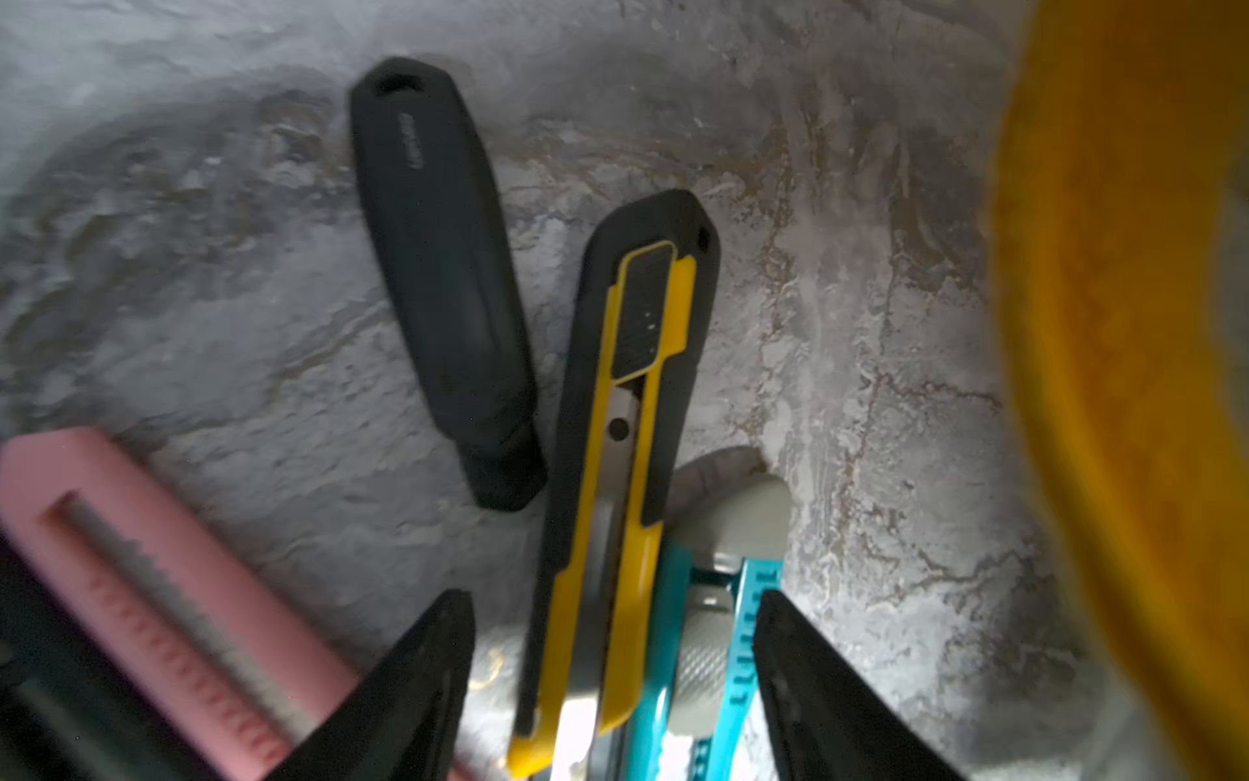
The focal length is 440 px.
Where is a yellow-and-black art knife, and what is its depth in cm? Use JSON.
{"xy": [629, 379], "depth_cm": 10.5}
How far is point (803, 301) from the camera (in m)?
0.13
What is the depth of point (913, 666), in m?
0.13
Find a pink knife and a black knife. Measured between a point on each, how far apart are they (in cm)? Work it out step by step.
Pink knife: at (154, 576), depth: about 10.0 cm
Black knife: at (438, 270), depth: about 10.4 cm
Difference in the image plane: about 9.2 cm
Depth difference = 10.4 - 10.0 = 0.4 cm
Total distance = sqrt(difference in the image plane^2 + depth difference^2) = sqrt(9.2^2 + 0.4^2) = 9.2 cm
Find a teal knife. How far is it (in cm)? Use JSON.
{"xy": [710, 642], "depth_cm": 10.8}
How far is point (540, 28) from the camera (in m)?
0.13
